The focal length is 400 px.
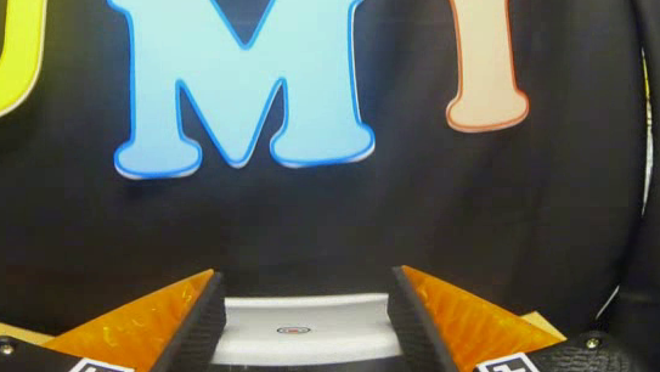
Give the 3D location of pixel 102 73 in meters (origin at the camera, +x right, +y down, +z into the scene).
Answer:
(-0.276, -0.142, 0.394)

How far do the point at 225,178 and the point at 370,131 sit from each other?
0.641 feet

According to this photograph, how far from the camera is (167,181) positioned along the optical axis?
45.0cm

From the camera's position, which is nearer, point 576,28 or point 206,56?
point 206,56

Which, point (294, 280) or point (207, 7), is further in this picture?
point (294, 280)

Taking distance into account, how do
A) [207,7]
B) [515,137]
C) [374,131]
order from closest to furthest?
[207,7]
[374,131]
[515,137]

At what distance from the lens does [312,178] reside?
496 millimetres

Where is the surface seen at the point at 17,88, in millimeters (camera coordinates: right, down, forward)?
(-393, -114, 358)

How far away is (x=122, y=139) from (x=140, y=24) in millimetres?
160

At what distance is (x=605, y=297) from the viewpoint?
2.274ft

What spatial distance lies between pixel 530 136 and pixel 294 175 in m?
0.392

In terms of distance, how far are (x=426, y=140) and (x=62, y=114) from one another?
48.7 cm

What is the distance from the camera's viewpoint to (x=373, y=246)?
1.804 ft

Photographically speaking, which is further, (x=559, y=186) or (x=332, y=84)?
(x=559, y=186)

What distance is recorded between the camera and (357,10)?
1.484 feet

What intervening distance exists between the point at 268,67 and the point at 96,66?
0.217 metres

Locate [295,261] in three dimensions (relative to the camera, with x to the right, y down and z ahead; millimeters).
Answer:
(-45, 119, 523)

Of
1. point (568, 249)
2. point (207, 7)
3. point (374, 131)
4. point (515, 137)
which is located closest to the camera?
point (207, 7)

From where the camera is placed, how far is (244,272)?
51.0 centimetres

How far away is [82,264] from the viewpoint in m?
0.457

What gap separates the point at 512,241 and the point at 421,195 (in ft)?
0.741

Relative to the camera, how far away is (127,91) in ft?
1.339

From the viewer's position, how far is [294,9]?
0.429 meters
